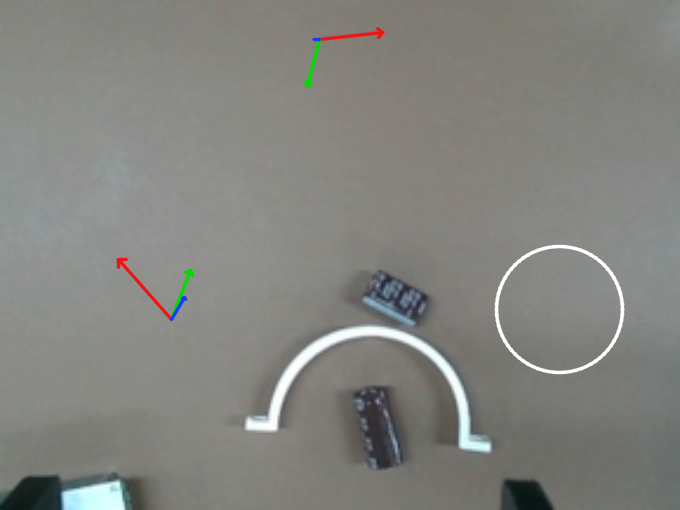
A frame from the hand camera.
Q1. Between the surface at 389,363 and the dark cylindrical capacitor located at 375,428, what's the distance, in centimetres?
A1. 5.7 cm

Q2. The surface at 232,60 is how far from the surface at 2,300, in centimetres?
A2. 27.8 cm

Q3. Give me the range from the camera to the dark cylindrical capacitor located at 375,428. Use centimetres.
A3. 60.0 cm

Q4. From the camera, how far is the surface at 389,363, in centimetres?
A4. 62.6 cm

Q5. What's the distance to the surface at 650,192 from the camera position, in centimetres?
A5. 63.8 cm

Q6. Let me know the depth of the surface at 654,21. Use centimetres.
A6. 64.2 cm

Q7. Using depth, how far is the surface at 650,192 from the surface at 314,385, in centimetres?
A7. 33.0 cm

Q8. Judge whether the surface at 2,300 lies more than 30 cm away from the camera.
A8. Yes

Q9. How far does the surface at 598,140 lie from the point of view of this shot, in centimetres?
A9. 63.8 cm

